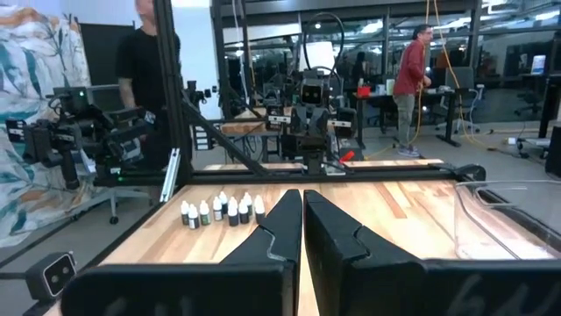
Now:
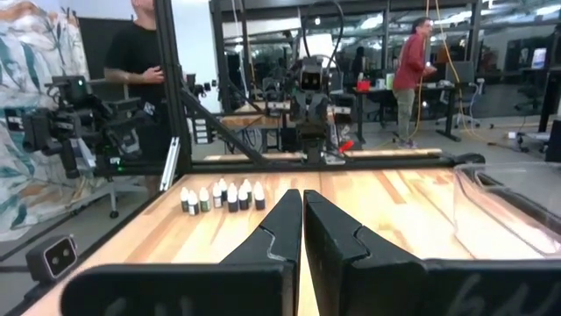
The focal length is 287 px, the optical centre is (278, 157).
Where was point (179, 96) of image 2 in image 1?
[179, 107]
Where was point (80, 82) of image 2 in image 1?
[81, 94]
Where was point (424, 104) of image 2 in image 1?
[424, 108]
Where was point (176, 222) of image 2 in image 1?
[177, 236]
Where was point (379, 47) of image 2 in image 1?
[379, 52]
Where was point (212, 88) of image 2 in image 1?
[213, 94]
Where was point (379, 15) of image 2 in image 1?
[380, 21]
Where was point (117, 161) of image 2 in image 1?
[117, 171]
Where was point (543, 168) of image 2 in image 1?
[544, 185]
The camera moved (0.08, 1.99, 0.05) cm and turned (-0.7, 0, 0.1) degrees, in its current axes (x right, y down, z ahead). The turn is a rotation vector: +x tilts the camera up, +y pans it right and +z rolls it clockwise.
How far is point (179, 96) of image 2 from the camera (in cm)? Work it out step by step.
In image 1: (179, 107)
Lens distortion: small
Without the rotation = (179, 107) rotated by (0.7, 0, -0.1) degrees = (179, 104)
Shift in y = 104 − 96 = 8 px, too small to triangulate
Depth ≈ 75.0 cm
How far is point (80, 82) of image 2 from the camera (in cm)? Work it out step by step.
In image 1: (81, 94)
Lens distortion: small
Without the rotation = (81, 94) rotated by (0.7, 0, -0.1) degrees = (80, 91)
Shift in y = 91 − 82 = 9 px, too small to triangulate
Depth ≈ 72.3 cm
